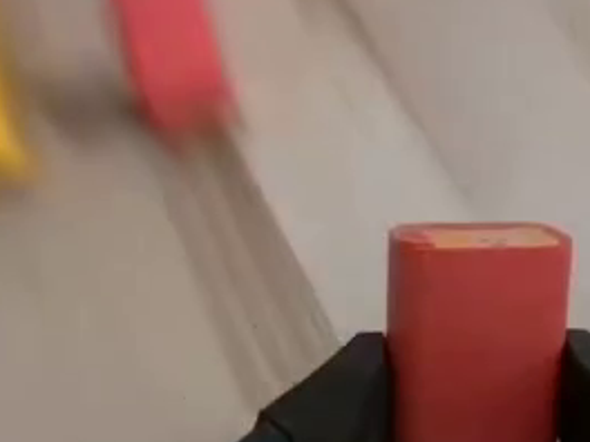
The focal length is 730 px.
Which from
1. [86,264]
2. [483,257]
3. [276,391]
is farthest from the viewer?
[86,264]

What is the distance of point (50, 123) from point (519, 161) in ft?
0.435

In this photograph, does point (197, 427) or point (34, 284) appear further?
point (34, 284)

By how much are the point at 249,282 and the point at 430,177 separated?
0.056m

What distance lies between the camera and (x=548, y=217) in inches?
7.21

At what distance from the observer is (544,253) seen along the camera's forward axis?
0.088 m

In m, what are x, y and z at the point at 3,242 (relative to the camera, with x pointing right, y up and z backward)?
(-0.078, -0.006, -0.211)

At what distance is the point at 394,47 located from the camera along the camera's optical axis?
0.678 feet

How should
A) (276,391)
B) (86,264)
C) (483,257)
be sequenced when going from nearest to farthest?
(483,257) → (276,391) → (86,264)

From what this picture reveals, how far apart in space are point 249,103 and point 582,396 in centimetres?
14.6

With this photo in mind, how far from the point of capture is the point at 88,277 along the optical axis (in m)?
0.203

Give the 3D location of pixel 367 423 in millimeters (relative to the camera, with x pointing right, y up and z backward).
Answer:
(8, -21, -75)

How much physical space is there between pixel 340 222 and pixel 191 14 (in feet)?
0.230

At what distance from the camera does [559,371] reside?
9.0cm

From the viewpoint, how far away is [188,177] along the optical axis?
0.206 metres

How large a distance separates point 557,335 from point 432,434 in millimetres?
21

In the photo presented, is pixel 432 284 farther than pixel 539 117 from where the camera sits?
No

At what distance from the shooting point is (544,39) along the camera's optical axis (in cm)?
19.9

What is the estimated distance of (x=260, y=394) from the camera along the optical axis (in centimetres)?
18.4

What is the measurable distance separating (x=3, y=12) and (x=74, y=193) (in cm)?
6.2

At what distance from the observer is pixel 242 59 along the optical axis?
21.5 centimetres

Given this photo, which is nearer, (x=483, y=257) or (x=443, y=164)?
(x=483, y=257)

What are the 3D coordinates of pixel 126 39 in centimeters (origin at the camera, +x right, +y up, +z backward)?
(-4.5, 5.0, -20.8)
